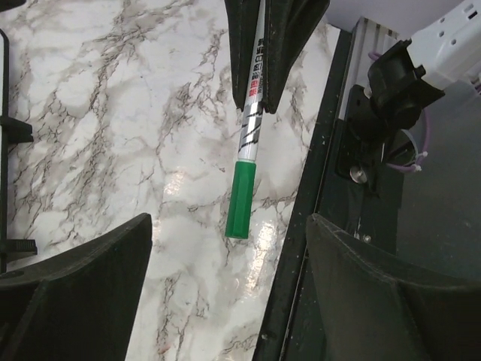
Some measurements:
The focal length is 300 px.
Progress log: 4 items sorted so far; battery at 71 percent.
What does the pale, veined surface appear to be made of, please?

Marble or a marble-look material

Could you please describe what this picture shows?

A white marker with a green end is seen above a white marbled surface, with black gripper fingers in the foreground and more dark robotic hardware at the top and right.

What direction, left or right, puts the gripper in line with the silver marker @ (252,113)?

right

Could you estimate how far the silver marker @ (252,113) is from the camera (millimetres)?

149 millimeters

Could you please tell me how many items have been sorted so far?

4 items

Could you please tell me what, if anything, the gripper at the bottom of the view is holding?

Nothing; its fingers are open

